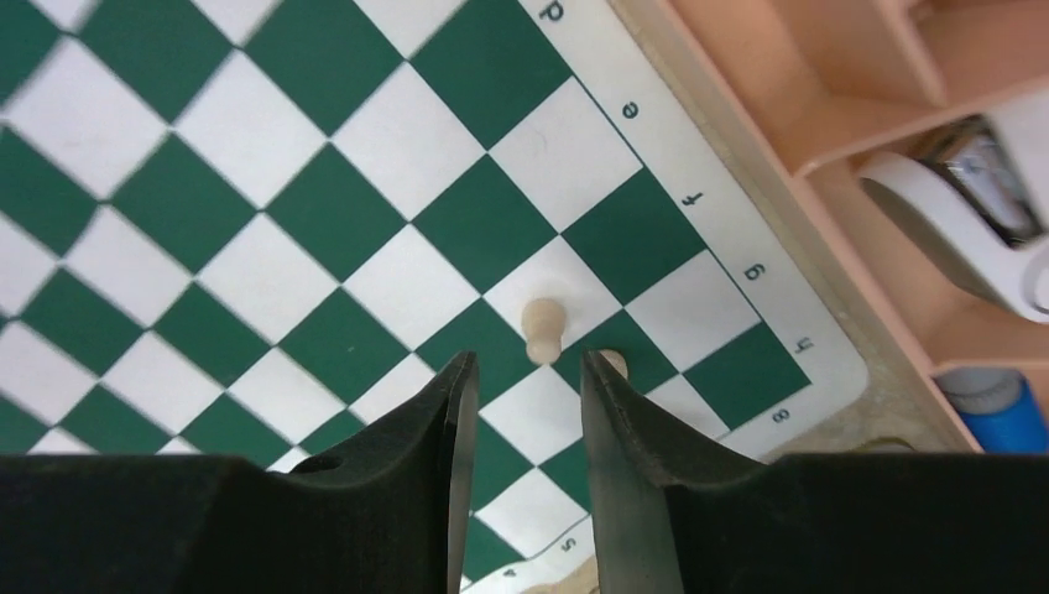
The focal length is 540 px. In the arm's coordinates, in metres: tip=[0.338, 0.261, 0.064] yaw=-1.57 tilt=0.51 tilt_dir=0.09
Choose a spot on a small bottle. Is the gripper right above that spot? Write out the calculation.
Small bottle: at (989, 390)
Spot straight below the gripper: (536, 293)
Error right in the picture ≈ 0.151 m
Error up in the picture ≈ -0.021 m
Picture right, in the arm's axes = (cos(yaw), sin(yaw)) = (cos(-1.57), sin(-1.57)) = (0.001, -1.000)
Picture up, in the arm's axes = (-sin(yaw), cos(yaw)) = (1.000, 0.001)
Move = error right × picture right + error up × picture up = 0.151 × (0.001, -1.000) + (-0.021) × (1.000, 0.001) = (-0.021, -0.151) m
Goal = tip + move = (0.338, 0.261) + (-0.021, -0.151) = (0.317, 0.110) m
Length of the move = √((-0.021)² + (-0.151)²) = 0.152 m
Lined up (within 0.02 m)? 0.152 ≥ 0.02, so no
